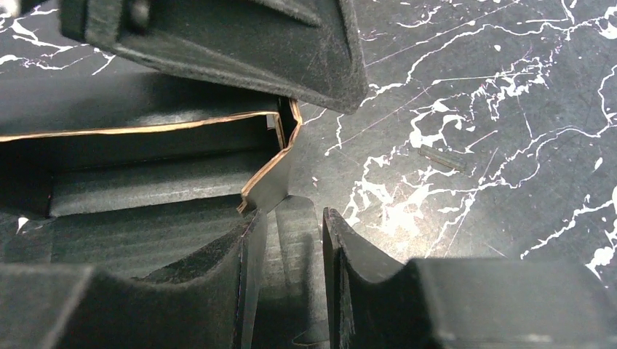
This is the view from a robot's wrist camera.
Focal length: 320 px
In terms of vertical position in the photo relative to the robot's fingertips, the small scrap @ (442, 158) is further up.
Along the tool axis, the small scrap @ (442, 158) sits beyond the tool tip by 4.9 centimeters.
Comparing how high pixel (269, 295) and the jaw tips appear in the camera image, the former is lower.
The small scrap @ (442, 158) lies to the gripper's right.
